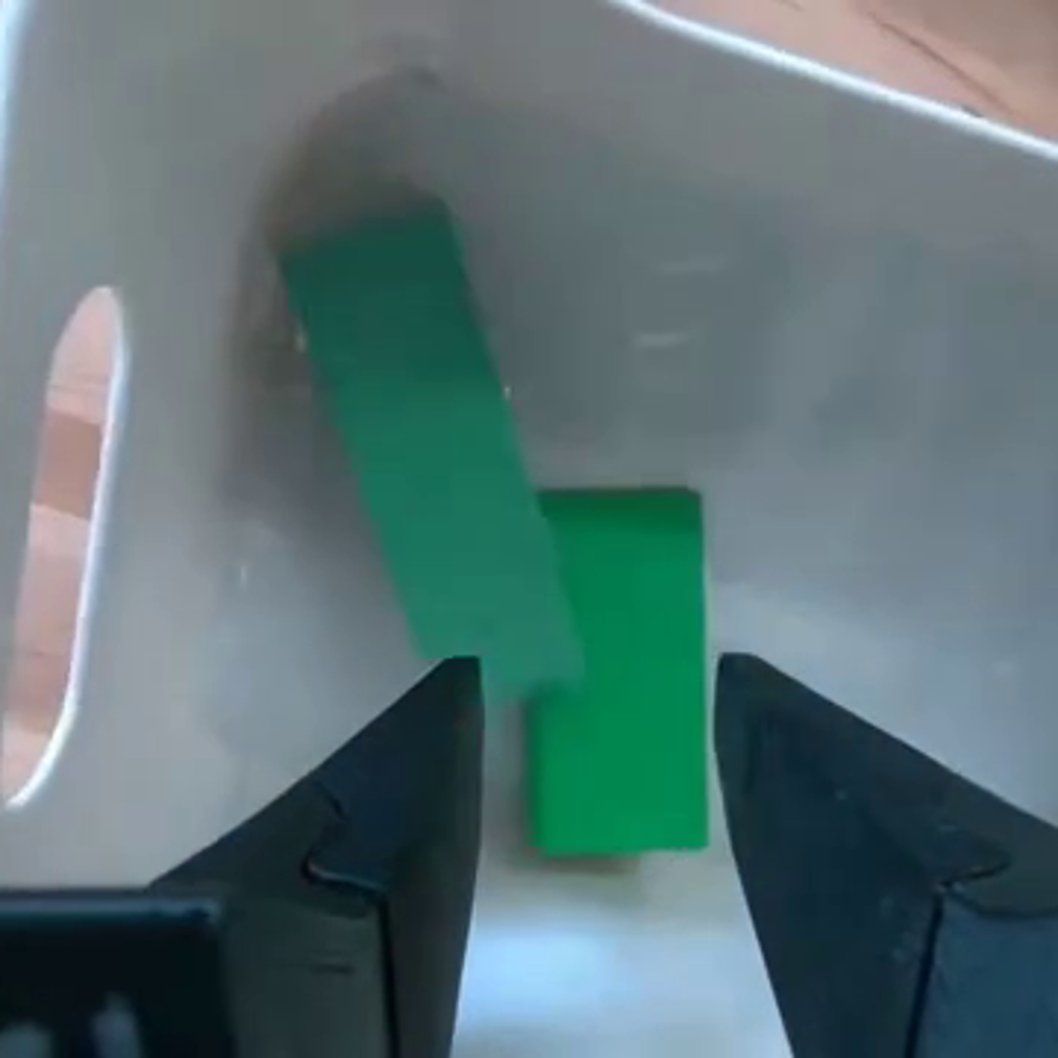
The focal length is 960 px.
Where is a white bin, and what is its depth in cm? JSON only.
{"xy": [1033, 395], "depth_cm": 16.4}
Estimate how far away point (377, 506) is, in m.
0.145
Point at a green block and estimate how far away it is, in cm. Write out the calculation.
Position in the image: (621, 724)
Endpoints: (617, 492), (617, 853)
Size in pixels = 853 − 492 = 361 px
True size ≈ 6.3 cm
Distance = focal length × true size / size in pixels = 960 × 6.3 / 361 = 16.8 cm
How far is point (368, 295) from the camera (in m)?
0.141
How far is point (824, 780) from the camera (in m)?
0.076
